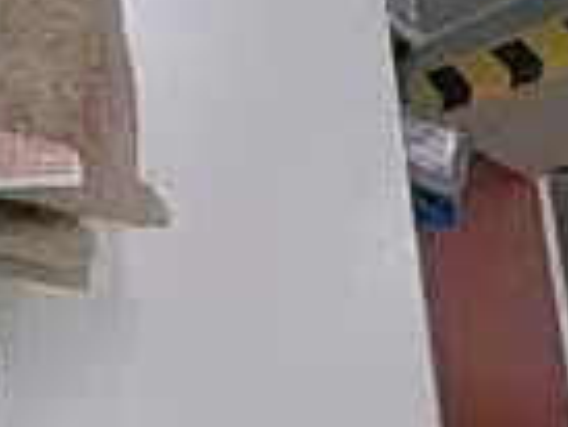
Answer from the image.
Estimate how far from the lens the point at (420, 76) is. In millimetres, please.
about 2273 millimetres
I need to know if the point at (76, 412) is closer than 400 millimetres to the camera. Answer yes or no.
yes
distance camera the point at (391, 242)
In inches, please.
about 15.9 inches
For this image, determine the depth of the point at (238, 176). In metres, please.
about 0.331 metres
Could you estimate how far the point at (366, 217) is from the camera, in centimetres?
about 39.3 centimetres
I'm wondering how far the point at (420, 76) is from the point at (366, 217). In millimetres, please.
about 1937 millimetres
